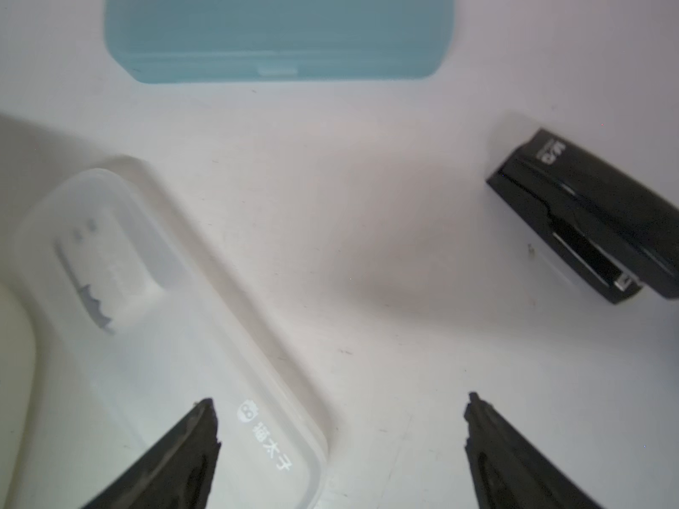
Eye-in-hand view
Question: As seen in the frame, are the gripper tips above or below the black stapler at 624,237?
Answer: below

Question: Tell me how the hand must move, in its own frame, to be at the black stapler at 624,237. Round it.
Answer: right 6 in, up 1 in, forward 3 in

